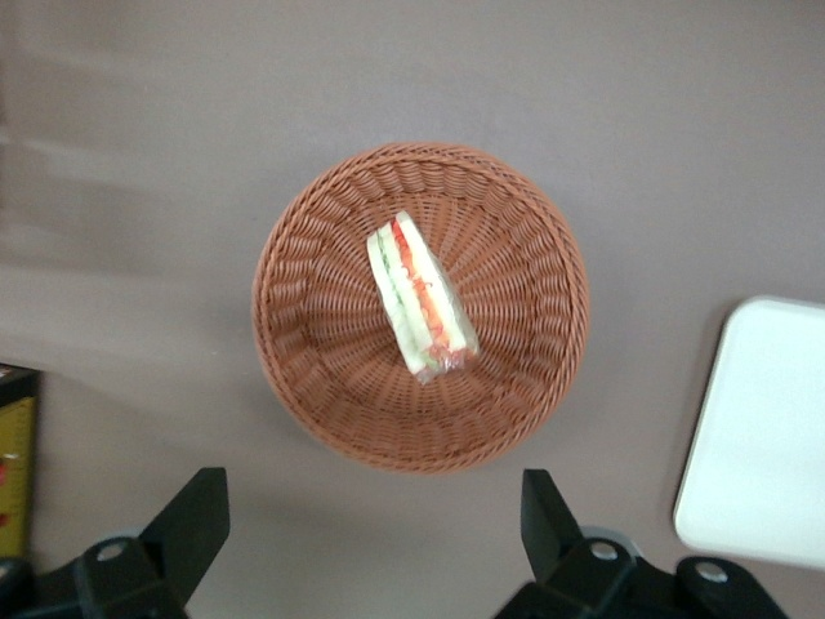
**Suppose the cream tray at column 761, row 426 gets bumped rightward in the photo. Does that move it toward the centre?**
no

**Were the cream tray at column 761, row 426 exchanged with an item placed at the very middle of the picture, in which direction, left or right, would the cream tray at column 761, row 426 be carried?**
left

